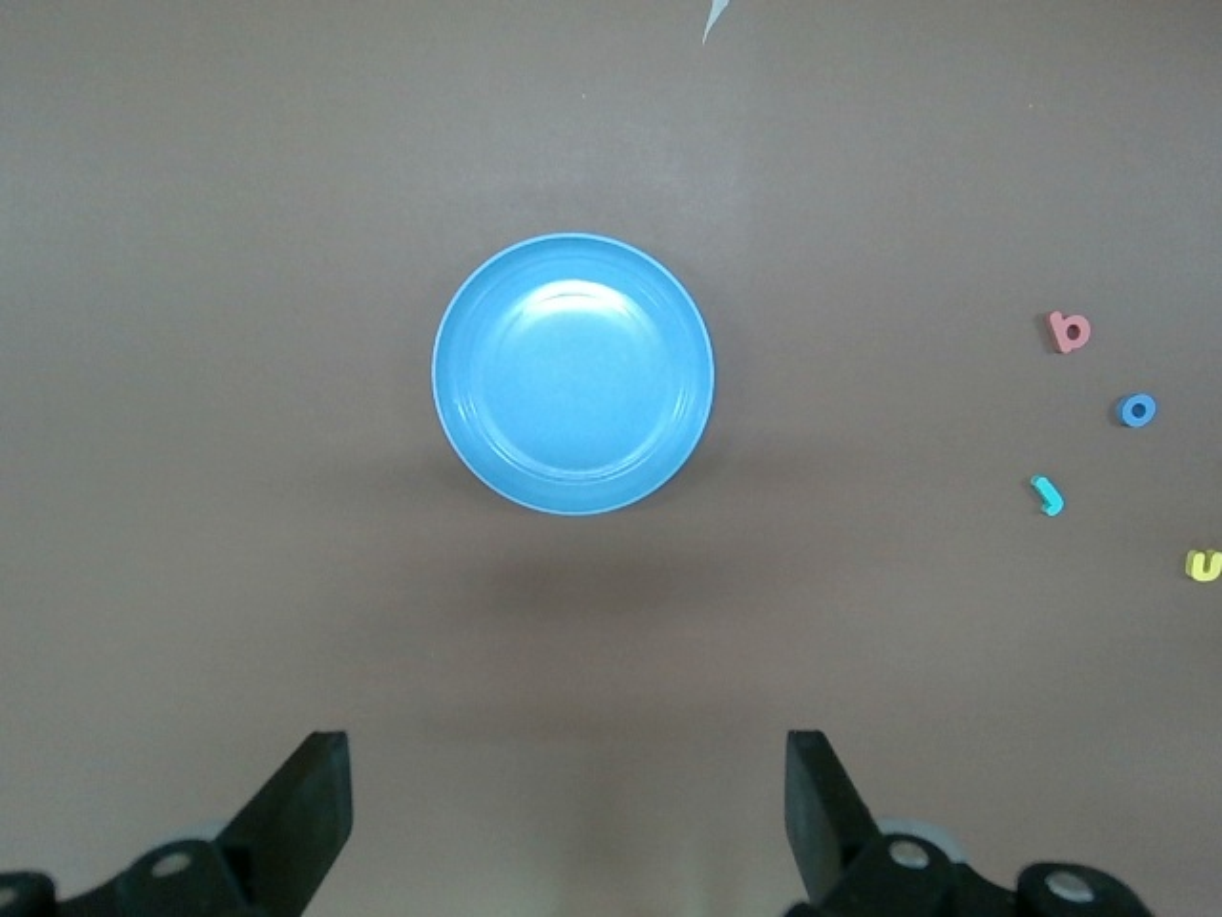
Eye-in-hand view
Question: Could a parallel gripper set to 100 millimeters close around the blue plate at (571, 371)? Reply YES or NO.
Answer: NO

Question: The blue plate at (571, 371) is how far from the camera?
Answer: approximately 21.1 inches

